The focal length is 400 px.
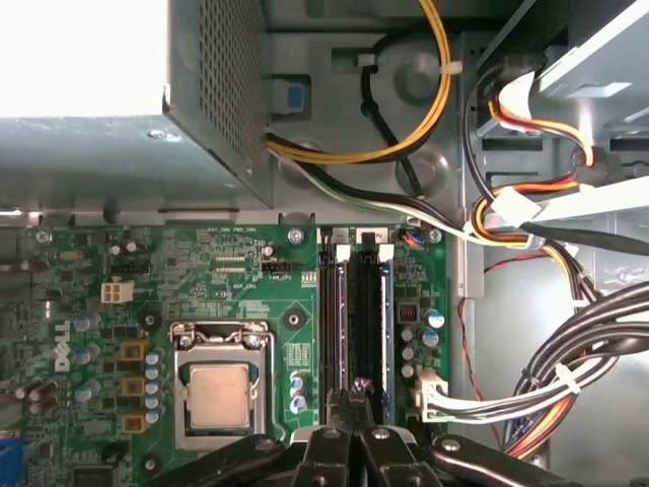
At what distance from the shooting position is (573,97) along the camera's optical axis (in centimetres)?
16.0

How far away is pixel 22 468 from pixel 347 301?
7.44 inches

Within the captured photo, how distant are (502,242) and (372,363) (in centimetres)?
8.4

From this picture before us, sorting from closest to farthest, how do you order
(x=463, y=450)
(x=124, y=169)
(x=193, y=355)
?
(x=463, y=450) → (x=124, y=169) → (x=193, y=355)

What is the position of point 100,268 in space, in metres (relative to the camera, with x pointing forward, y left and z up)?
(0.208, 0.116, -0.010)

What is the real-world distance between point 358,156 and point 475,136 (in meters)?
0.074

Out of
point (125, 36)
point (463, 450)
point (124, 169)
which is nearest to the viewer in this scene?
point (125, 36)

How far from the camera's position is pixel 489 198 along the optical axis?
0.154 metres

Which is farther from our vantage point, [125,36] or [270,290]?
[270,290]

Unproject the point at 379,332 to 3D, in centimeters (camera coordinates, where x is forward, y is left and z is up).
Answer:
(19.0, -2.7, -3.9)

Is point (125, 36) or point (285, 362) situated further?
point (285, 362)

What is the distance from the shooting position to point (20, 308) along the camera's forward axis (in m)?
0.208

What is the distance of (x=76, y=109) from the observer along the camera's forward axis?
6.8 centimetres

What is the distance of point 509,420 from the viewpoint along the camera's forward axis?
0.550 feet

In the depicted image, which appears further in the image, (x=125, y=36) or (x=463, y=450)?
(x=463, y=450)

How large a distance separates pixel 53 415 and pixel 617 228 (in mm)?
273

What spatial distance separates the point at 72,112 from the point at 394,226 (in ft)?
0.533

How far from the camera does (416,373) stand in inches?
7.70

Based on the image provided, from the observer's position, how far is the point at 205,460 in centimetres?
8.9

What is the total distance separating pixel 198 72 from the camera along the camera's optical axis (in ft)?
0.283

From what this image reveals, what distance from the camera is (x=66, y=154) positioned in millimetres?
97

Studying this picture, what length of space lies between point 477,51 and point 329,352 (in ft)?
0.586

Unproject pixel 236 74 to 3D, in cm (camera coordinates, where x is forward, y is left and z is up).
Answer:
(12.8, 2.8, 5.6)
